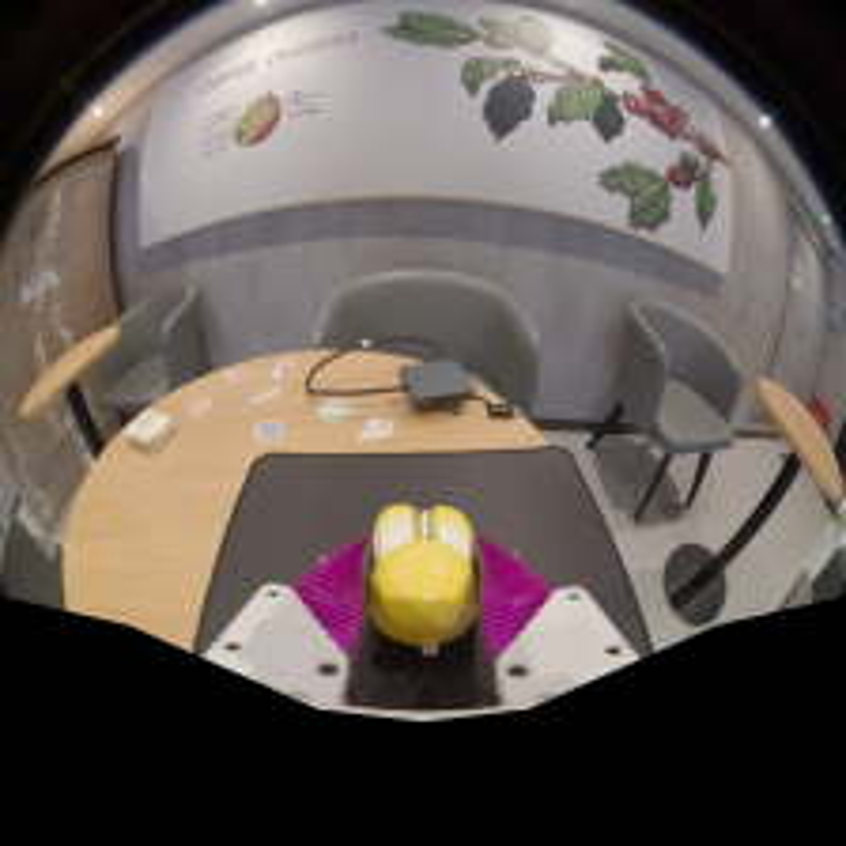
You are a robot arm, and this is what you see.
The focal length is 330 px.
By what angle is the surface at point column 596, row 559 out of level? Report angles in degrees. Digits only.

1

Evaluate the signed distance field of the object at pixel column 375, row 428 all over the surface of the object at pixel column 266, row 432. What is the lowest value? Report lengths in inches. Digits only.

3

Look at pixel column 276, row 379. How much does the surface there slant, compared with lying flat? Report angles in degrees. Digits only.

0

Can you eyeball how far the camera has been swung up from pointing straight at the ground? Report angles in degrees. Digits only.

52

